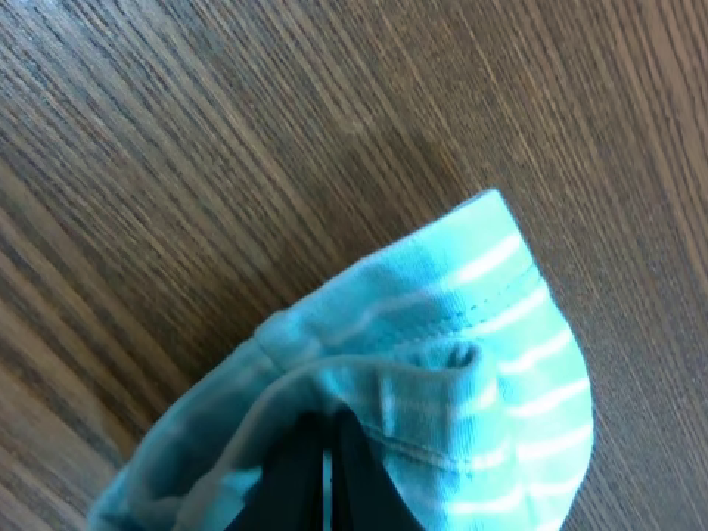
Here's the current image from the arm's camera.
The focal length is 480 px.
Prompt: How far does the spot at (385, 255) lie from the point of view of this shot?
Response: It's 9.5 cm away.

Prompt: I want to know how far the spot at (236, 266) is from the camera.
Response: Close to 9.3 cm.

Prompt: I'd like to know the distance between the spot at (629, 450) and the spot at (15, 278).
Response: I'd say 16.5 cm.

Prompt: Tell me the distance from the viewpoint to the spot at (661, 353).
Response: About 14.2 cm.

Prompt: Which is the more distant of the spot at (564, 213) and the spot at (15, 278)?
Response: That would be the spot at (564, 213).

Prompt: What's the distance to the spot at (629, 450) from the camera position?
Response: Maybe 14.6 cm.

